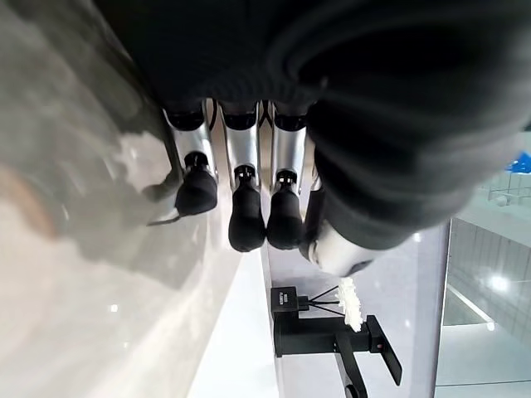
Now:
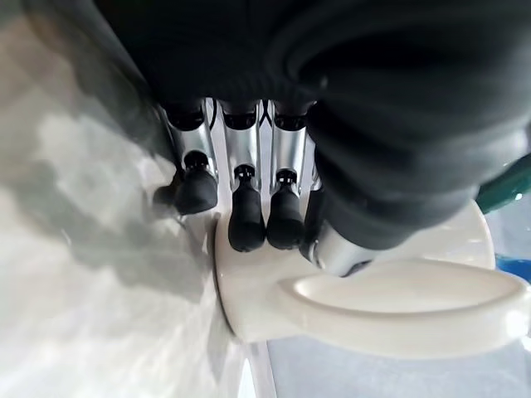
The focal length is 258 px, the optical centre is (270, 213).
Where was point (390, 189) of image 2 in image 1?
on the gripper
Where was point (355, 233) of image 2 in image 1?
on the gripper
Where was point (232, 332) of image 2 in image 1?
hidden
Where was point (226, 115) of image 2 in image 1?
on the gripper
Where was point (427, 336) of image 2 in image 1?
hidden
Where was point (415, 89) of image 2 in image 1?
on the gripper
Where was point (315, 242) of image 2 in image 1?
on the gripper
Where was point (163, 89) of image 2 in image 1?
on the gripper
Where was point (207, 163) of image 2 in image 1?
on the gripper
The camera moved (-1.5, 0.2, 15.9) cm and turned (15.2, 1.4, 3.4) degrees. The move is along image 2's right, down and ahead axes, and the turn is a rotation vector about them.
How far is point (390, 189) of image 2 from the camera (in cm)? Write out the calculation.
Match in image 1: it moves with the camera, so can't triangulate
Depth by eye ≈ 5.7 cm
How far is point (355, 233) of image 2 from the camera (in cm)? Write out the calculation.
Match in image 1: it moves with the camera, so can't triangulate
Depth by eye ≈ 7.7 cm
